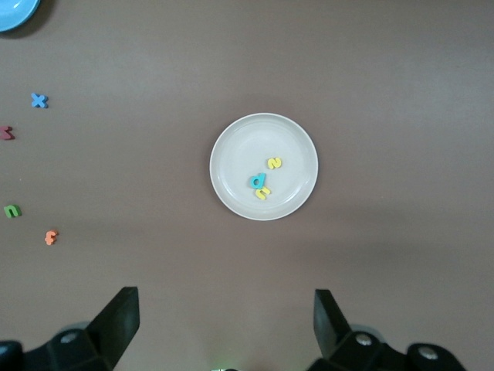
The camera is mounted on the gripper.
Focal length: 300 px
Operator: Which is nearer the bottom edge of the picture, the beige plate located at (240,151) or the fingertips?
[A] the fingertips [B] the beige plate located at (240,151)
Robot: [A] the fingertips
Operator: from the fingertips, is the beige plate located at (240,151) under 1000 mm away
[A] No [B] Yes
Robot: [B] Yes
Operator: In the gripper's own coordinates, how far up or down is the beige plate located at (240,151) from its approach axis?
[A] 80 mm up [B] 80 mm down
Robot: [A] 80 mm up
